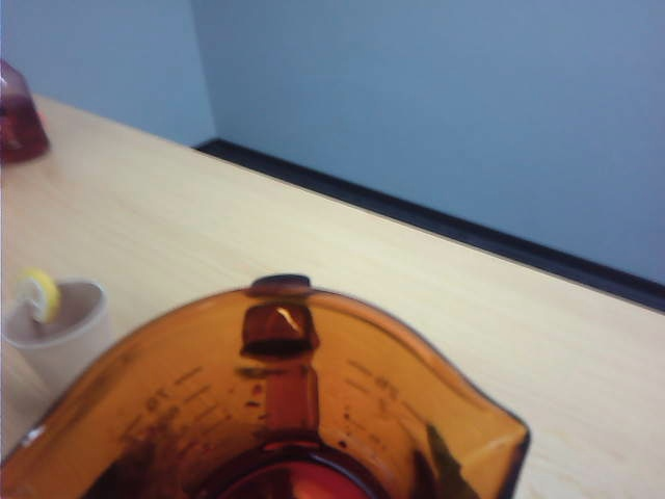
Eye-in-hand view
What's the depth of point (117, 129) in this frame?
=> 0.93 m
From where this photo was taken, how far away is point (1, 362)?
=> 0.45 m
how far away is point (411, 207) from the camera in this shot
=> 2.12 m
